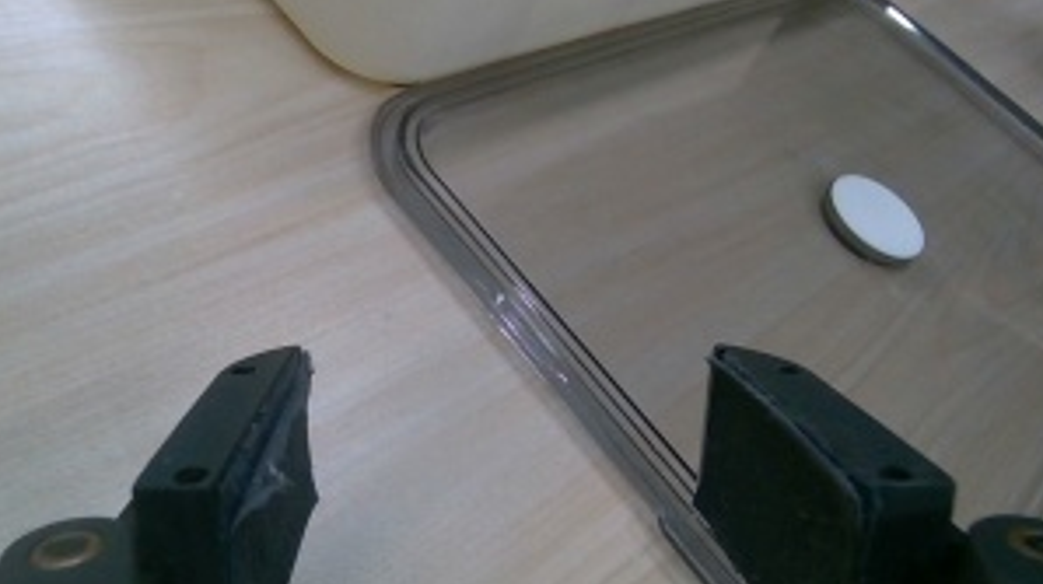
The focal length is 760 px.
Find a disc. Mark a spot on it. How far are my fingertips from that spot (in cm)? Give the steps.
Where the fingertips would meet: pixel (503, 396), depth ≈ 11.2 cm
Disc: pixel (873, 215), depth ≈ 24.7 cm
Ahead = object depth − fingertip depth = 24.7 − 11.2 = 13.5 cm
Right of the fingertips ≈ 13.4 cm
Down from the fingertips ≈ -5.1 cm
Straight-line distance = √(ahead² + right² + down²) = √(13.5² + 13.4² + (-5.1)²) = 19.7 cm
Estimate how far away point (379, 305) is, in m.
0.17
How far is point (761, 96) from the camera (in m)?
0.28
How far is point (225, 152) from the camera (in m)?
0.18
